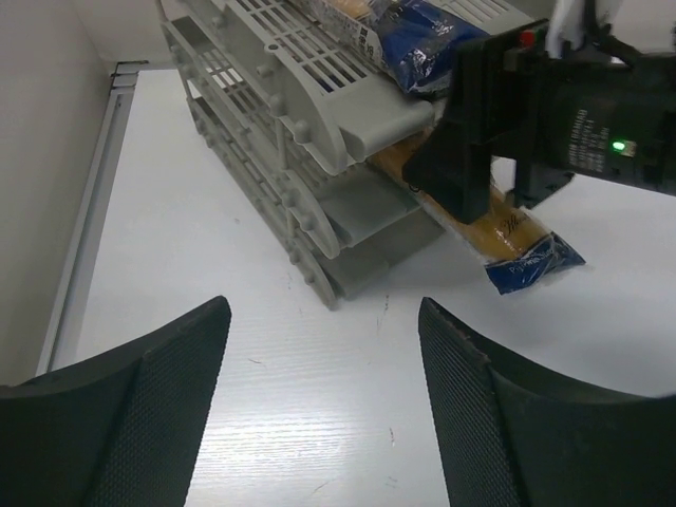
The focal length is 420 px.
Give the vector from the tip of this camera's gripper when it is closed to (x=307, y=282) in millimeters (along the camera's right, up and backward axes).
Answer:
(-26, -10, -292)

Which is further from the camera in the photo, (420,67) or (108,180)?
(108,180)

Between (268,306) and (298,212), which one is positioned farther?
(268,306)

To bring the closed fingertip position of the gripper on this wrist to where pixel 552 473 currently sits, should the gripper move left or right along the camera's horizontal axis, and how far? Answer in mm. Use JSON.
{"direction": "right", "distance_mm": 37}

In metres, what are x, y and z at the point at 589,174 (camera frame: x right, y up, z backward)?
(0.131, 0.043, -0.213)

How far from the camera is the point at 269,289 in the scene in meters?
0.443

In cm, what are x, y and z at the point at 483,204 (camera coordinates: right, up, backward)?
(8.8, 3.2, -25.1)

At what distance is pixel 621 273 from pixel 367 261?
292 mm

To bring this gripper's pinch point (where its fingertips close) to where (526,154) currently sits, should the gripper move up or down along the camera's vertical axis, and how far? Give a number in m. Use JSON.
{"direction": "up", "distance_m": 0.072}

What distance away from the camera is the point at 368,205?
1.156 ft

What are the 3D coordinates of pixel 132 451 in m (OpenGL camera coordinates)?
(-0.040, -0.038, -0.080)

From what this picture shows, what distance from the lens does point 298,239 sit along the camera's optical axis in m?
0.410

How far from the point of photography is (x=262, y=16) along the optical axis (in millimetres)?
334

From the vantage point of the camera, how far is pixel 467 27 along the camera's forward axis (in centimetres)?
26.7

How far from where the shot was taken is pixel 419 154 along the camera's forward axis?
27.4 centimetres

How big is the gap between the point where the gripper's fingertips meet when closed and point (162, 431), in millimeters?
69

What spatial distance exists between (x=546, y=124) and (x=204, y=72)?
0.326m

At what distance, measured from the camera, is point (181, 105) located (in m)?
0.578

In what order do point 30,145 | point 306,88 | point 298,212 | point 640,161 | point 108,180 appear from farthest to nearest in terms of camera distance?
point 108,180, point 30,145, point 298,212, point 306,88, point 640,161

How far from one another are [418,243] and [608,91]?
285 mm

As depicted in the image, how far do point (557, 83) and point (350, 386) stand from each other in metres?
0.300

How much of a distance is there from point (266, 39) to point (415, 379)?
31.5 centimetres

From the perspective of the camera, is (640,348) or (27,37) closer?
(640,348)

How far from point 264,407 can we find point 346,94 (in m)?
0.280

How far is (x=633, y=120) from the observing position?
18.3cm

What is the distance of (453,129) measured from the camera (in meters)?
0.239

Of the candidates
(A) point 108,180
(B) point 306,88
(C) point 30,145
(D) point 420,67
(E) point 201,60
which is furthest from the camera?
(A) point 108,180
